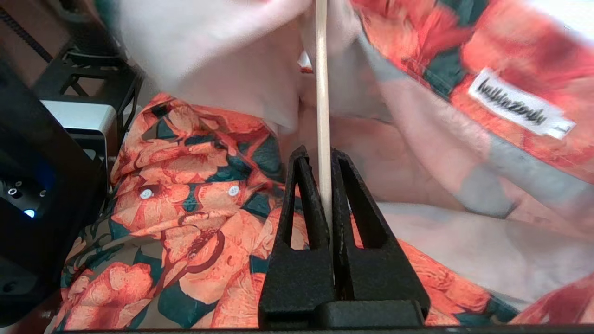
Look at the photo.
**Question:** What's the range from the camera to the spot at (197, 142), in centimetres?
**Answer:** About 35.5 centimetres from the camera.

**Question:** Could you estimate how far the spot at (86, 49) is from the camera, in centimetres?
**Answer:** That's 55.0 centimetres.

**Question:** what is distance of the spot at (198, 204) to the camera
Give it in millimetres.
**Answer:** Roughly 308 millimetres from the viewpoint.

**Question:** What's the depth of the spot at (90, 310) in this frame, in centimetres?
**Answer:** Depth: 27.9 centimetres.

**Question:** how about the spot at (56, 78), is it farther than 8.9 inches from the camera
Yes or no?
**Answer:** Yes

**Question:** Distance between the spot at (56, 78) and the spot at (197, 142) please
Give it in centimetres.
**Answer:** Looks like 38.2 centimetres.

